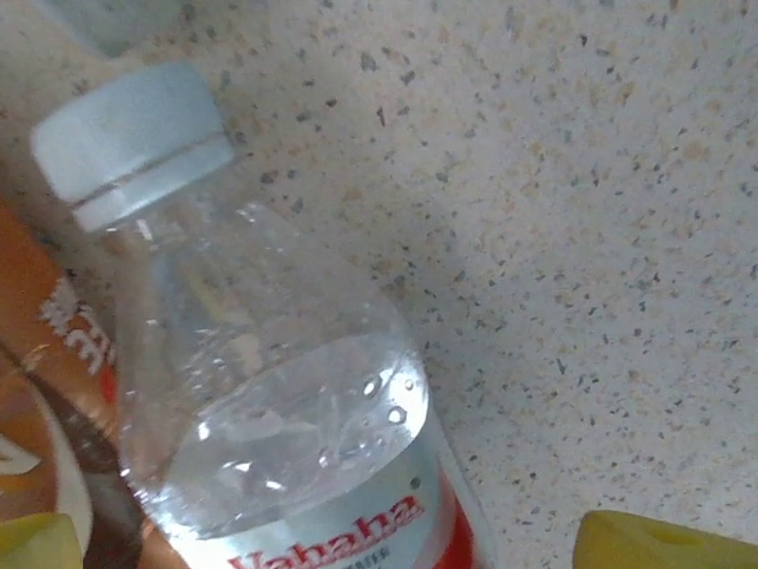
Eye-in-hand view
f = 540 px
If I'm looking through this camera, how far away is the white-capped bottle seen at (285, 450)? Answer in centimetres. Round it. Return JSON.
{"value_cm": 9}
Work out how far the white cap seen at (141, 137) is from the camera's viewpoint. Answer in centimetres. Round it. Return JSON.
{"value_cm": 8}
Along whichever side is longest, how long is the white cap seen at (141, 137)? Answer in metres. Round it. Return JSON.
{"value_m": 0.03}
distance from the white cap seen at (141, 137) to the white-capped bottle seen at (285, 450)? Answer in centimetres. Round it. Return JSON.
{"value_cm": 5}
